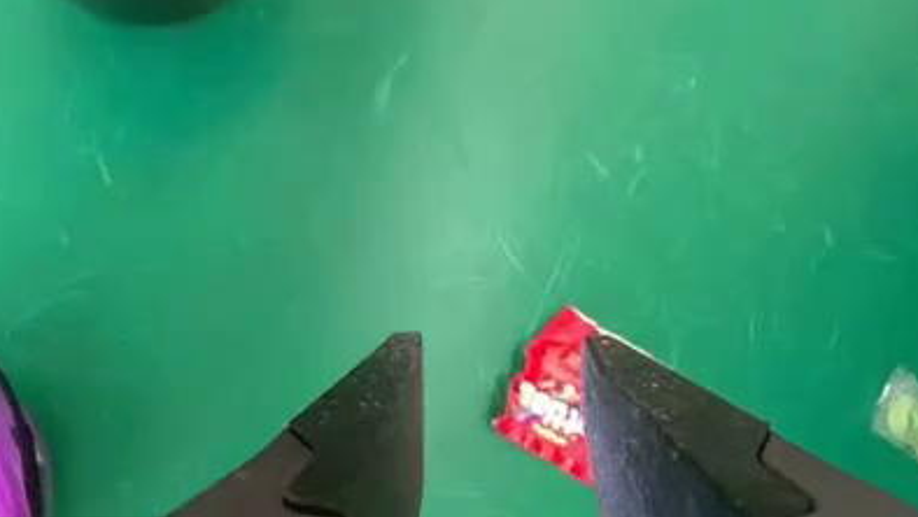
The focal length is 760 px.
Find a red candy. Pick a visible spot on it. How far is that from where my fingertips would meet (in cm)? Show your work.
Where the fingertips would meet: pixel (507, 367), depth ≈ 11.0 cm
Red candy: pixel (541, 422), depth ≈ 37.3 cm
Ahead = object depth − fingertip depth = 37.3 − 11.0 = 26.3 cm
Right of the fingertips ≈ 4.1 cm
Down from the fingertips ≈ 7.3 cm
Distance = √(ahead² + right² + down²) = √(26.3² + 4.1² + 7.3²) = 27.6 cm
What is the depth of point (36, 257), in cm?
34.0
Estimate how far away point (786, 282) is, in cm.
41.3
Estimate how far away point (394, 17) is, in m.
0.381
